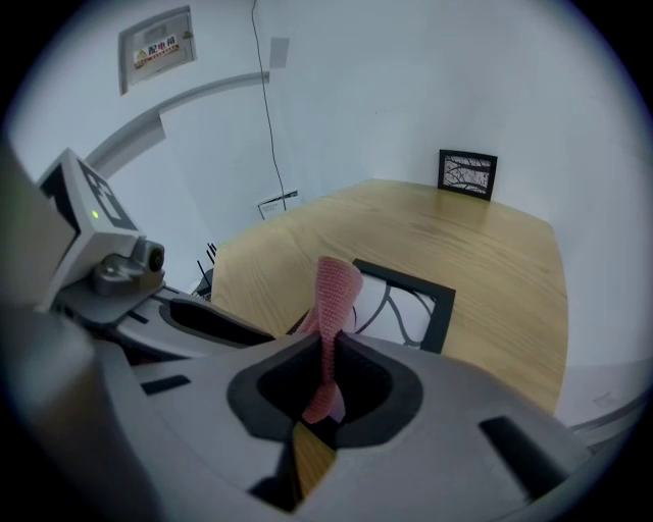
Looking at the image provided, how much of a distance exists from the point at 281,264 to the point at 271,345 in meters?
0.164

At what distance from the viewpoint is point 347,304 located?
112 millimetres

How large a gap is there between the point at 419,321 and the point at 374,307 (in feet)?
0.134

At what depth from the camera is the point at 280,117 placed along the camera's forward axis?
0.727m

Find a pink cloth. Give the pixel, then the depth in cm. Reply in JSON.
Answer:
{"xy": [333, 291], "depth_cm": 11.1}

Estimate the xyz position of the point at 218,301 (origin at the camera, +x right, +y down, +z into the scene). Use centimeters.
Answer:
(-15.8, 6.4, 19.3)

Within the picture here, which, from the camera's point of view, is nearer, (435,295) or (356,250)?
(435,295)

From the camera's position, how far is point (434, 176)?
0.359 metres

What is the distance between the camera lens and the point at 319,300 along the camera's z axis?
11.1 centimetres

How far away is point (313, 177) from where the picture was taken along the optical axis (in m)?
0.919

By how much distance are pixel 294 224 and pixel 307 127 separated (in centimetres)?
74.3

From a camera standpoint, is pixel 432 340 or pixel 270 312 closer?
pixel 432 340

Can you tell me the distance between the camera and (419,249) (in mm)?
193

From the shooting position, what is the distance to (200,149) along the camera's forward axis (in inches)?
23.60

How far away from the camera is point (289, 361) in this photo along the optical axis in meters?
0.066

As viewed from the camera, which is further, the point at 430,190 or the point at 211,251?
the point at 211,251

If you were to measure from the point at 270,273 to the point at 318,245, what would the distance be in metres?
0.089

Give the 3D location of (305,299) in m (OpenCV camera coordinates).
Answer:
(-0.025, 0.048, 0.169)
